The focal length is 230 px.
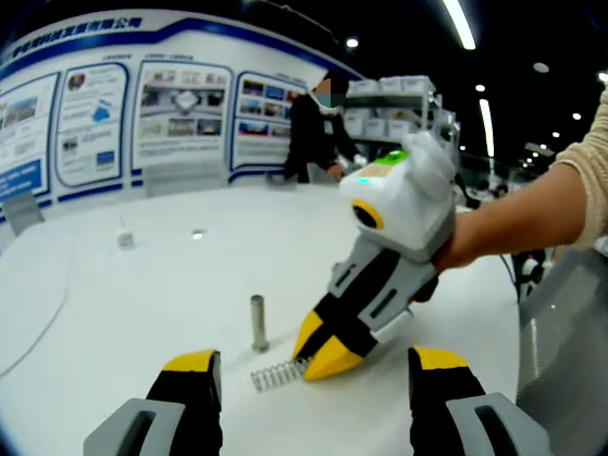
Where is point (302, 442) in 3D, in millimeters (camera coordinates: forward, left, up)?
(105, 2, -143)

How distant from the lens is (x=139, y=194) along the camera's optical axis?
1697 mm

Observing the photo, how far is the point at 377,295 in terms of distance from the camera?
6.30 inches

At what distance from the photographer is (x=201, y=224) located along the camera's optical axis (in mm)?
528

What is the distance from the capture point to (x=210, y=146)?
207.2 cm

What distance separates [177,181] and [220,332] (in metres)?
0.943

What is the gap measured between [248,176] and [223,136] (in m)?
0.547

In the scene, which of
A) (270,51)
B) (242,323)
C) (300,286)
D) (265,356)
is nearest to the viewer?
(265,356)

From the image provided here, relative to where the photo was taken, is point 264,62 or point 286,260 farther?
point 264,62

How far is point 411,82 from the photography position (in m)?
1.959

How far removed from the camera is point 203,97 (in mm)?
1840

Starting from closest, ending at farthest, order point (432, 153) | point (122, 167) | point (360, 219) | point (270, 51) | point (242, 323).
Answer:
1. point (432, 153)
2. point (360, 219)
3. point (242, 323)
4. point (122, 167)
5. point (270, 51)

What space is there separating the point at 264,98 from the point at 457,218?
266.5cm

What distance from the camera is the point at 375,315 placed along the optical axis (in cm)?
15.3

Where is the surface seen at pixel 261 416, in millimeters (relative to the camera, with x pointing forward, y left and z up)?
(124, 32, -135)

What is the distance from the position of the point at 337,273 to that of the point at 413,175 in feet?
0.363

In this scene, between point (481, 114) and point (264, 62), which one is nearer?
point (264, 62)

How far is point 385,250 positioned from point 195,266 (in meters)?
0.285

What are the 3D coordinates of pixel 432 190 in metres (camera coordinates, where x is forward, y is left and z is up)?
(0.124, -0.077, 0.024)

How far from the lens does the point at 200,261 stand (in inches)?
13.66

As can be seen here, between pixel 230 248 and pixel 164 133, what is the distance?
1.946 m

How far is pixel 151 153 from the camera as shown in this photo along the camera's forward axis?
1.675 m
